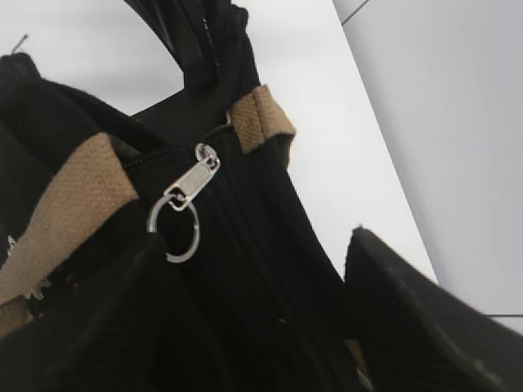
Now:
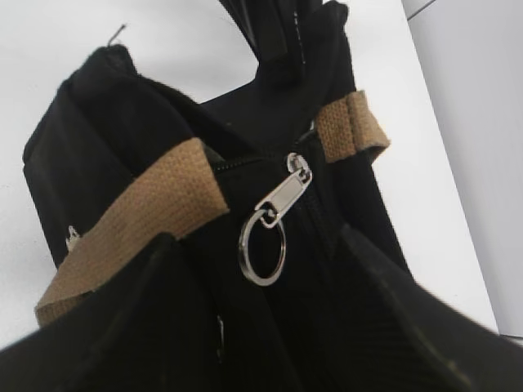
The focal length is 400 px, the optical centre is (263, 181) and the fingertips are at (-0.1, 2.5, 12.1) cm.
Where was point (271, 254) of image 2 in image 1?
[184, 234]
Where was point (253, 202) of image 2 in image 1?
[163, 188]
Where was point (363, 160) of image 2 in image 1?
[271, 147]
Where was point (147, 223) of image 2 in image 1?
[68, 217]
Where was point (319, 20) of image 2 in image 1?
[225, 23]
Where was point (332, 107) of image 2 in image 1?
[242, 102]
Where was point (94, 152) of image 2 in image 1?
[15, 156]
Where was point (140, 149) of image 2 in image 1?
[55, 148]
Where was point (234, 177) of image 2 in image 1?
[147, 168]
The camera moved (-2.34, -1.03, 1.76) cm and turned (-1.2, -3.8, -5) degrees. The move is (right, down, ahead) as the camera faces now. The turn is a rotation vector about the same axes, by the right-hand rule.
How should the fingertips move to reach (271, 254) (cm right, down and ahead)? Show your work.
Match in image 1: (184, 234)
Lens distortion: small
Without the rotation = (184, 234) rotated by (1.2, 3.8, 5) degrees = (207, 219)
Disparity in x = 207 − 271 = -64 px
Pixels from centre = 207 − 263 = -56 px
Depth = (focal length × move right − pixels from centre × move ahead) ÷ disparity = (400 × (-2.34) − (-56) × 1.76) ÷ (-64) = (-936 − (-98.56)) ÷ (-64) = -837.44 ÷ (-64) = 13.1 cm
Right of the camera = (x − centre x) × depth ÷ focal length = (271 − 263) × 13.1 ÷ 400 = 0.3 cm
Down from the camera = (y − centre y) × depth ÷ focal length = (254 − 181) × 13.1 ÷ 400 = 2.4 cm
From the fingertips = (right, down, depth) − fingertips = (0.3, 2.4, 13.1) − (-0.1, 2.5, 12.1) = (0.4, -0.1, 1.0) cm
Would closing now pinch that exact spot? maybe
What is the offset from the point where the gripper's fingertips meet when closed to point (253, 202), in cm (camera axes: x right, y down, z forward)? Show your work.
Match in image 1: (163, 188)
Lens distortion: small
Without the rotation = (163, 188) rotated by (1.2, 3.8, 5) degrees = (191, 172)
Disparity in x = 191 − 253 = -62 px
Pixels from centre = 191 − 263 = -72 px
Depth = (focal length × move right − pixels from centre × move ahead) ÷ disparity = (400 × (-2.34) − (-72) × 1.76) ÷ (-62) = (-936 − (-126.72)) ÷ (-62) = -809.28 ÷ (-62) = 13.1 cm
Right of the camera = (x − centre x) × depth ÷ focal length = (253 − 263) × 13.1 ÷ 400 = -0.3 cm
Down from the camera = (y − centre y) × depth ÷ focal length = (202 − 181) × 13.1 ÷ 400 = 0.7 cm
From the fingertips = (right, down, depth) − fingertips = (-0.3, 0.7, 13.1) − (-0.1, 2.5, 12.1) = (-0.2, -1.8, 1.0) cm
Would closing now pinch that exact spot? no
